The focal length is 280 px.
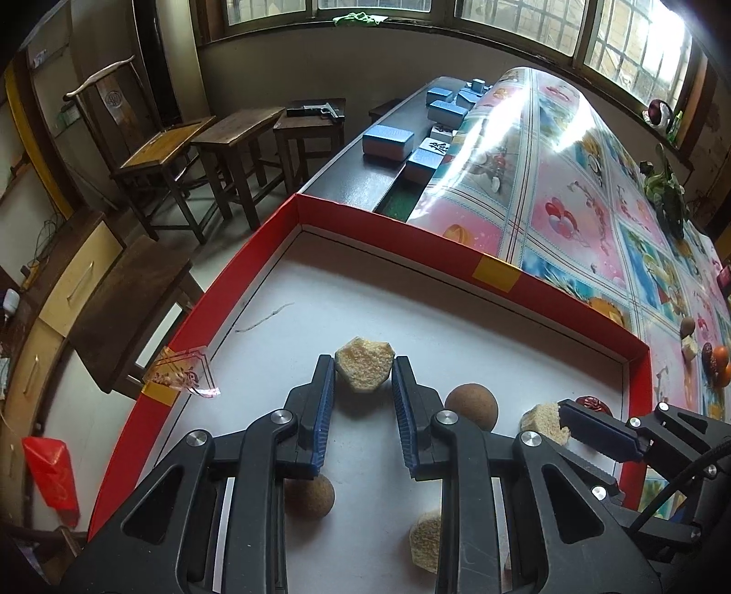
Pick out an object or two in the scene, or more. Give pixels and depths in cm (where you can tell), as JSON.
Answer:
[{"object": "pale cut chunk", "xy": [425, 544]}, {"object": "tan hexagonal sugarcane chunk", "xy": [364, 369], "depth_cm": 11.5}]

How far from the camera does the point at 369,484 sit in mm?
103

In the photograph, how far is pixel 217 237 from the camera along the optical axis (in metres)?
1.193

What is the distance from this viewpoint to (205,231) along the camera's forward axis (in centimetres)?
121.4

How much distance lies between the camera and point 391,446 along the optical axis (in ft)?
0.368

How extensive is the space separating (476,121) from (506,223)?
0.451 feet

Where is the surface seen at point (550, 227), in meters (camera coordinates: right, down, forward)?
(0.160, -0.060, 0.196)

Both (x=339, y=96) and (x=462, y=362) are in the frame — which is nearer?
(x=462, y=362)

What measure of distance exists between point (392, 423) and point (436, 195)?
155 mm

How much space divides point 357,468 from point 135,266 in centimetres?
72.6

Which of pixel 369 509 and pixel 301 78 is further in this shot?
pixel 301 78

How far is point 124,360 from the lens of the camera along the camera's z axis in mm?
429

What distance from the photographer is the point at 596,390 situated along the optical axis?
127 mm

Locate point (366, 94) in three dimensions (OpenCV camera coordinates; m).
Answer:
(0.020, -0.955, 1.070)

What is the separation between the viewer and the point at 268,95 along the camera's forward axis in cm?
116.6

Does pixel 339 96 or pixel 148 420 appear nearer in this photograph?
pixel 148 420

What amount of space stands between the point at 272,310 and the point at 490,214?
164 mm

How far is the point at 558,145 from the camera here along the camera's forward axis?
22.7 cm
